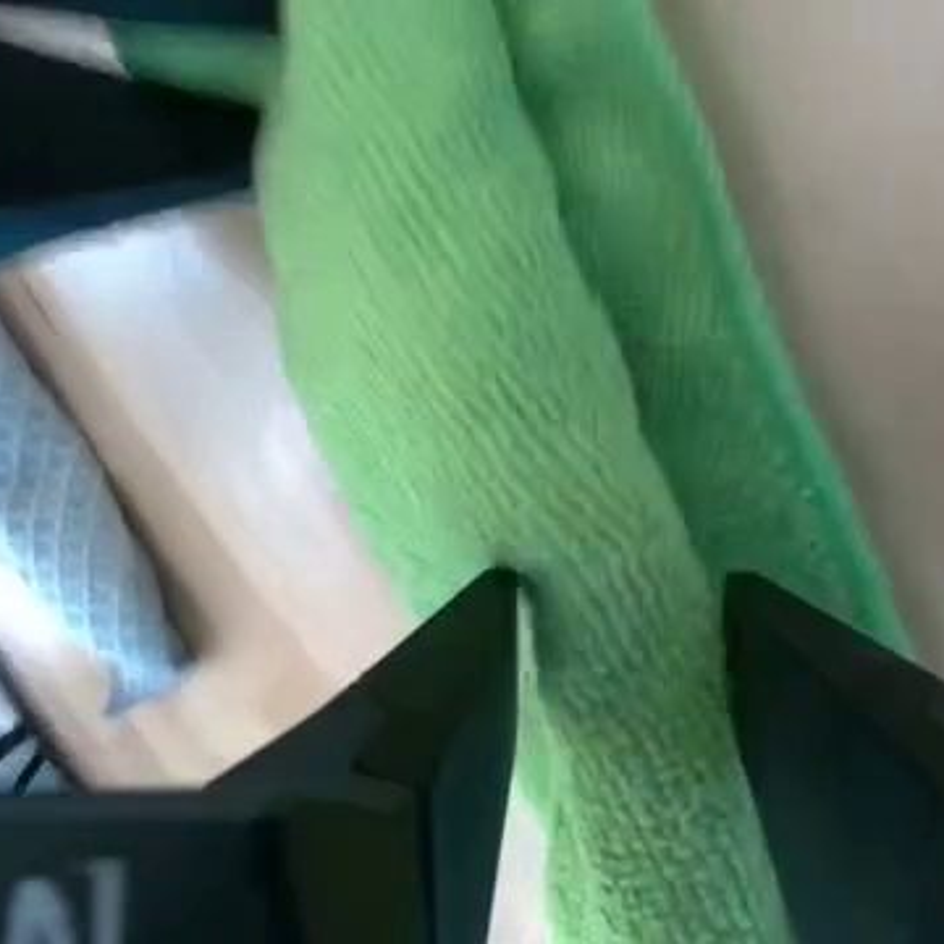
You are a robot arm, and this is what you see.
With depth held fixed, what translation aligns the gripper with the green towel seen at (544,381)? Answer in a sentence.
Getting the TCP in line with the green towel takes 1.2 cm to the left and 3.0 cm up.

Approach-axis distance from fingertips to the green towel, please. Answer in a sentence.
Along where the gripper points, the separation between its tips and the green towel is 0.6 cm.

